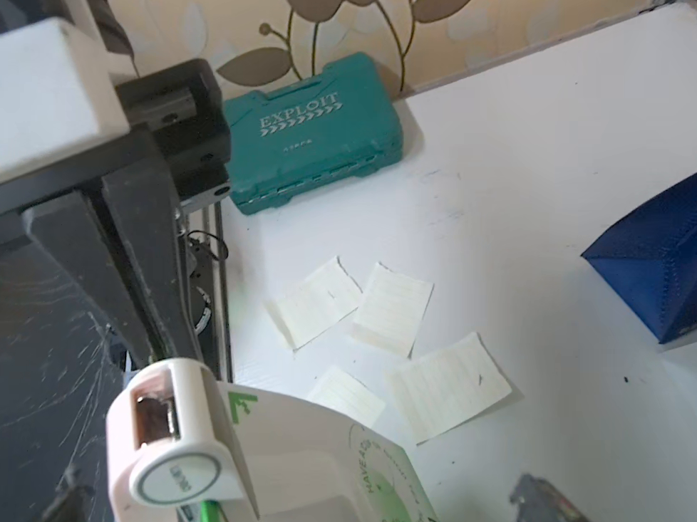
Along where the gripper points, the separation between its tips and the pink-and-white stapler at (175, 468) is 0.03 m.
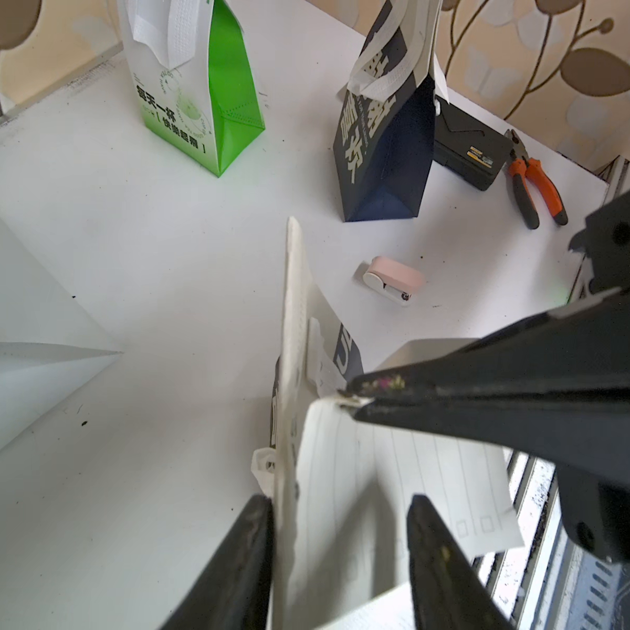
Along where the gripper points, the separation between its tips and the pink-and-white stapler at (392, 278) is 0.30 m.
